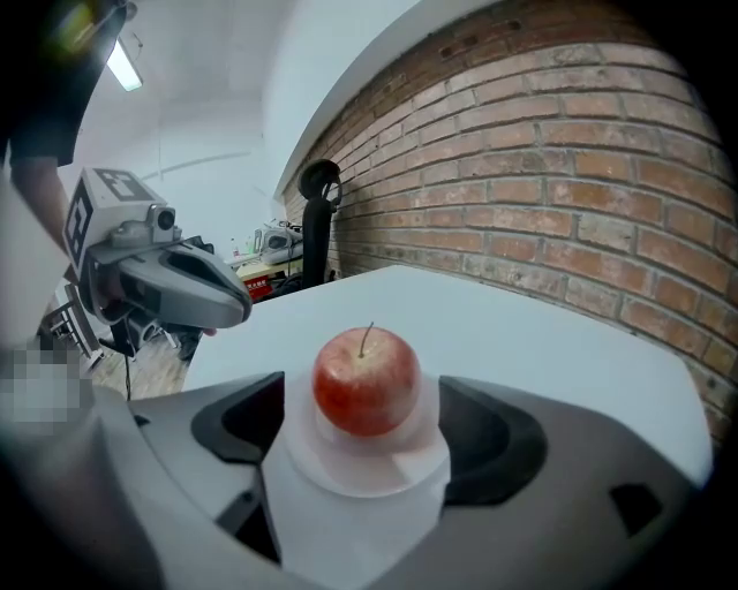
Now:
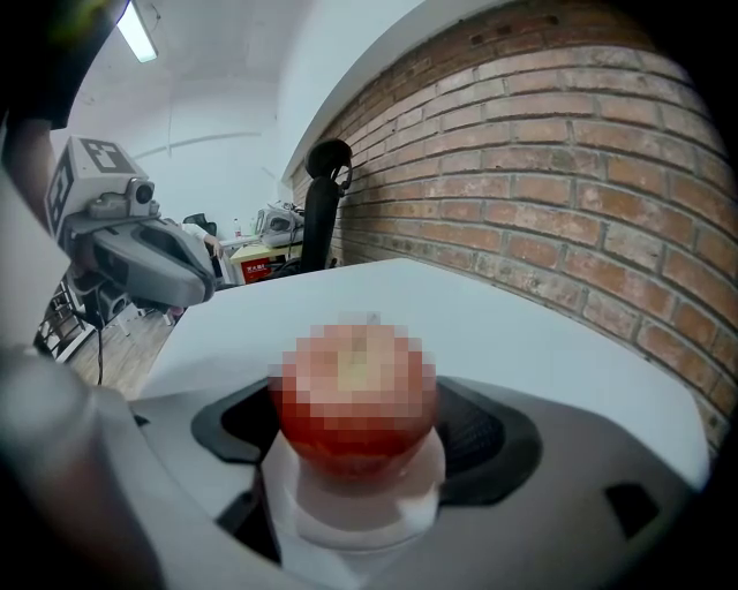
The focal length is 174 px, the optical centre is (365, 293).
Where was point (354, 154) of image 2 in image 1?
[342, 171]
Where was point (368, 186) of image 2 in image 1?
[358, 200]
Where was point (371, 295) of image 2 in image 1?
[370, 303]
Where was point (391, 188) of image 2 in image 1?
[379, 201]
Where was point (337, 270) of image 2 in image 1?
[338, 282]
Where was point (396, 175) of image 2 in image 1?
[382, 189]
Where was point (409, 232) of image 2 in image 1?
[400, 240]
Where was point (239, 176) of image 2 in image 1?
[231, 197]
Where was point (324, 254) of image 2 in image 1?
[323, 267]
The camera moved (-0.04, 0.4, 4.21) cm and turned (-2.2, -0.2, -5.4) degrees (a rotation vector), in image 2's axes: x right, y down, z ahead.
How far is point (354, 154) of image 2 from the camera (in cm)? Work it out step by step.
Match in image 1: (342, 171)
Lens distortion: too large to triangulate
Depth: about 68.6 cm
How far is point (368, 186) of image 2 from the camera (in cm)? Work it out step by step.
Match in image 1: (358, 200)
Lens distortion: too large to triangulate
Depth: about 66.2 cm
